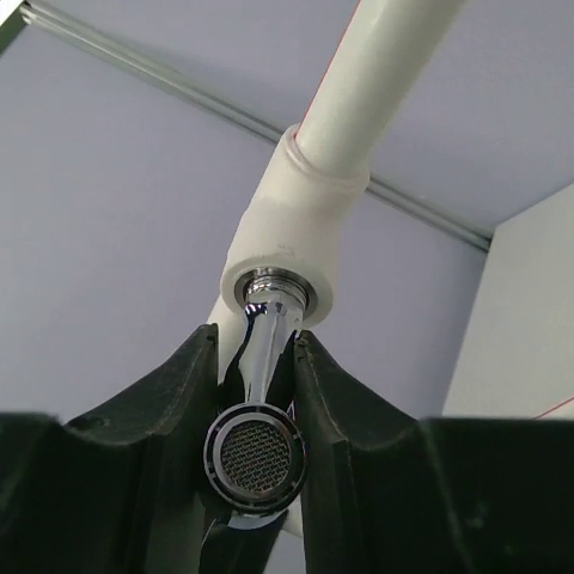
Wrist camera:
What distance is the chrome faucet at 257,452 from the robot's fingertips? -> approximately 5.1 cm
